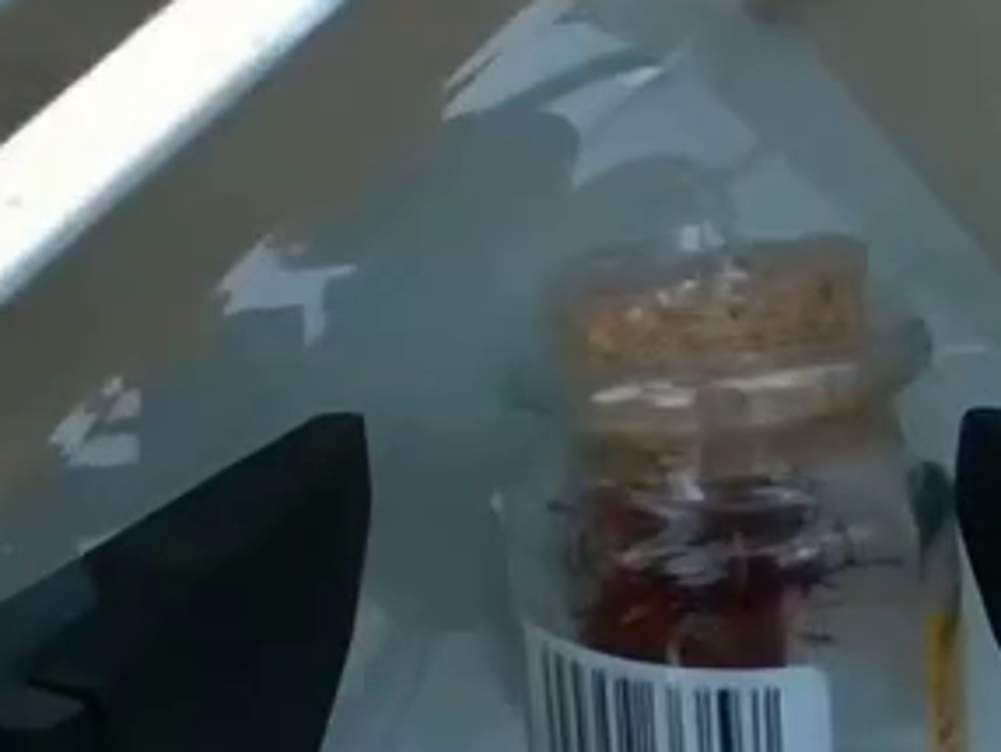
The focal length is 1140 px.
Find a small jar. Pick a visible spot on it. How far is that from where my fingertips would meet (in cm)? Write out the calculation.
Where the fingertips would meet: at (646, 471), depth ≈ 11.0 cm
Small jar: at (736, 543), depth ≈ 9.3 cm
Forward = object depth - fingertip depth = 9.3 - 11.0 = -1.7 cm
Right of the fingertips ≈ 0.6 cm
Down from the fingertips ≈ 0.3 cm
Total distance = sqrt(forward^2 + right^2 + down^2) = sqrt((-1.7)^2 + 0.6^2 + 0.3^2) = 1.8 cm
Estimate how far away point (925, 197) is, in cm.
12.8
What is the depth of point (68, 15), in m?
0.12
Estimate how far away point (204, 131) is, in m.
0.12
